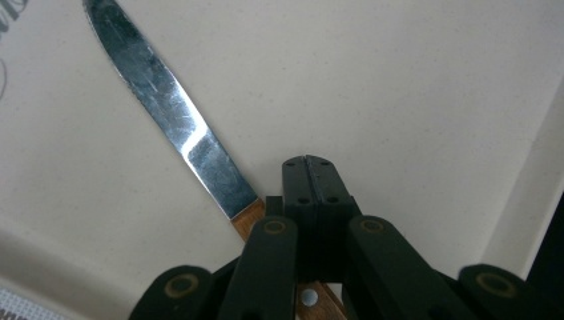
Question: Is the point at <424, 203> nearer the camera than the point at <49, 240>, or is it the reverse?
A: the point at <49, 240>
B: the point at <424, 203>
Answer: A

Question: In this photo, does the point at <95, 298> lie less than 0.044 m from the point the shot was taken from?
A: Yes
B: No
Answer: B

Question: Could you tell me how far apart the point at <424, 203> and the table knife at <166, 106> really are?
A: 0.01 m
B: 0.03 m
C: 0.06 m
D: 0.11 m
Answer: D

